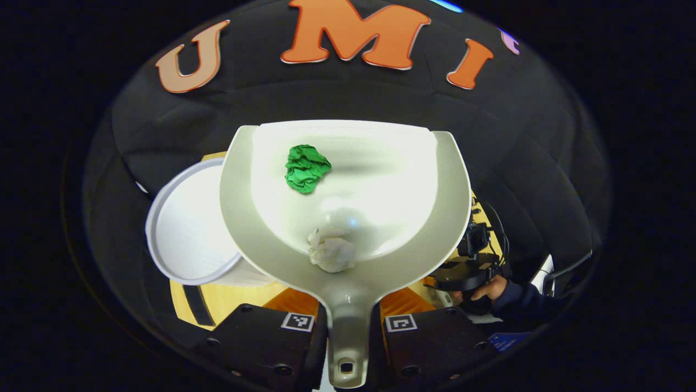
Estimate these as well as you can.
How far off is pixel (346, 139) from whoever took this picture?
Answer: approximately 13.8 cm
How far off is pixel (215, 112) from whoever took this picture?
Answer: approximately 33.4 cm
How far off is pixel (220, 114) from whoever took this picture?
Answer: approximately 35.0 cm
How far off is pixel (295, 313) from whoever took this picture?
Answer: approximately 6.4 cm
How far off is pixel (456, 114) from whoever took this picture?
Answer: approximately 52.7 cm
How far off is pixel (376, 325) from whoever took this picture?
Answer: approximately 6.3 cm
